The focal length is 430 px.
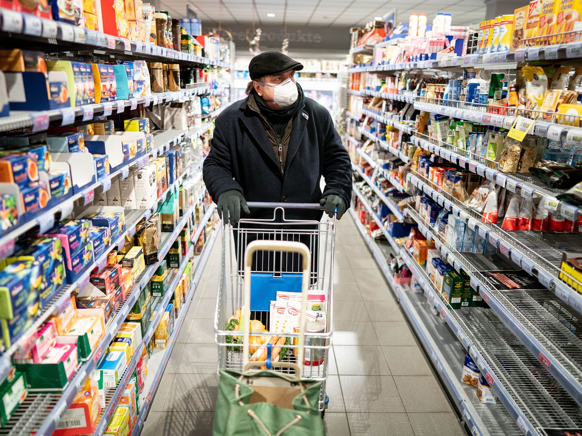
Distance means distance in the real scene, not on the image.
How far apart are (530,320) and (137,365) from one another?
7.54ft

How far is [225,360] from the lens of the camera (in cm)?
190

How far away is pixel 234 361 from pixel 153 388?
4.02 ft

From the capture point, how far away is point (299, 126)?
2.51m

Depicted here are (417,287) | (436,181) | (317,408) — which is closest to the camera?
(317,408)

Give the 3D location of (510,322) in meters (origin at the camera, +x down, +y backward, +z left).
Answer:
(0.54, -2.24, -1.14)

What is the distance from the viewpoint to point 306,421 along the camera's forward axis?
4.71 feet

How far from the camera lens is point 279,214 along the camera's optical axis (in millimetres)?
2520

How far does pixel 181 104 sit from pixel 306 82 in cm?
746

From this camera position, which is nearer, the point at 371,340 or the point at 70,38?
the point at 70,38

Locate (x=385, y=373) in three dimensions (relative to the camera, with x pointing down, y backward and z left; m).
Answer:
(1.17, -3.22, -0.70)

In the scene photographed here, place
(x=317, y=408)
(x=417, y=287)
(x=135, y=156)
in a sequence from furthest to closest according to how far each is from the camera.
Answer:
(x=417, y=287), (x=135, y=156), (x=317, y=408)

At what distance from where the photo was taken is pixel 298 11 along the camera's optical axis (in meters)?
9.95

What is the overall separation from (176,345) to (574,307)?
2.83 metres

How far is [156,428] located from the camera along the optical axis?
264 centimetres

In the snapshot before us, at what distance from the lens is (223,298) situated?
222 centimetres

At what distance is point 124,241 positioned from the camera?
249cm

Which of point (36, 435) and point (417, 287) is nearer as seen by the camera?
point (36, 435)

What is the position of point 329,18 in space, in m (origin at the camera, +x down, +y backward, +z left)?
(-5.05, -10.91, -0.97)

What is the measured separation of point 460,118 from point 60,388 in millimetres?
2806

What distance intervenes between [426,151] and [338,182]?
6.37 ft

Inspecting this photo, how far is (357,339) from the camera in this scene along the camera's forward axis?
3680mm

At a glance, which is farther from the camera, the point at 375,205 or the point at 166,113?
the point at 375,205
